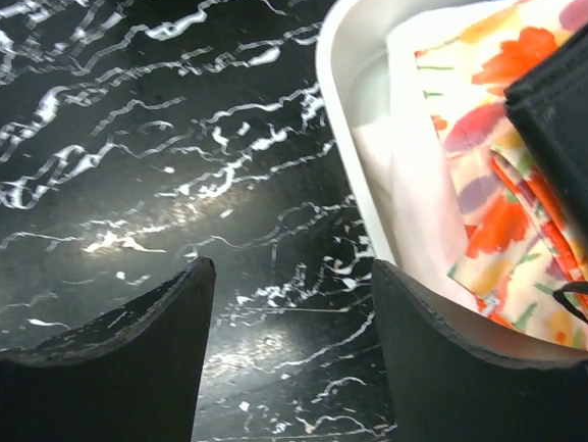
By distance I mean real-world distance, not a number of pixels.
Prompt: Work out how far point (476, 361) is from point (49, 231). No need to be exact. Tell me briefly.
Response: About 34 centimetres, straight-line.

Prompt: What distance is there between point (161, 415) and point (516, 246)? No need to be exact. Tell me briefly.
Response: roughly 18 centimetres

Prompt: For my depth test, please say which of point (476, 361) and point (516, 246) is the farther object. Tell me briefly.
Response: Farther: point (516, 246)

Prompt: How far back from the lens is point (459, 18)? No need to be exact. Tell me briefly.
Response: It's 26 centimetres away.

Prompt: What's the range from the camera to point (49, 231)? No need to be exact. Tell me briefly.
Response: The depth is 32 centimetres.

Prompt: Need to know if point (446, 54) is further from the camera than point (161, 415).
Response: yes

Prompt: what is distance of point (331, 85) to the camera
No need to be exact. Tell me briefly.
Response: Depth: 24 centimetres.

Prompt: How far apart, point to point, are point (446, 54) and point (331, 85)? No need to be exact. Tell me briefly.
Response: It's about 7 centimetres.

